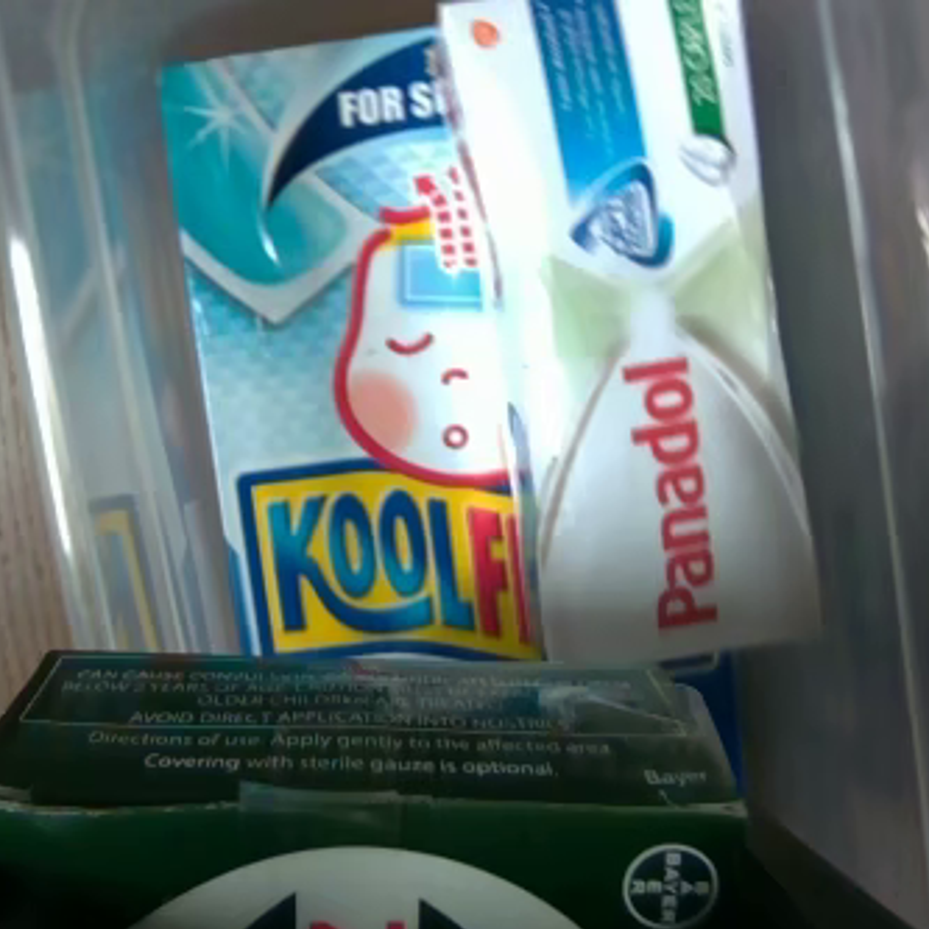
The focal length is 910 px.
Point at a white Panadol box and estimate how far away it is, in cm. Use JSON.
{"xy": [601, 107], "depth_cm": 15.2}
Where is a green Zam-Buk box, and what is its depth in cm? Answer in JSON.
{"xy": [397, 827], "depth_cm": 6.9}
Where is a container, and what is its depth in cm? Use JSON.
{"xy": [924, 721], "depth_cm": 22.4}
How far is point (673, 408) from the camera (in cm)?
15.5
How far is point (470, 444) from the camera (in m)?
0.184
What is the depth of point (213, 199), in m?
0.180
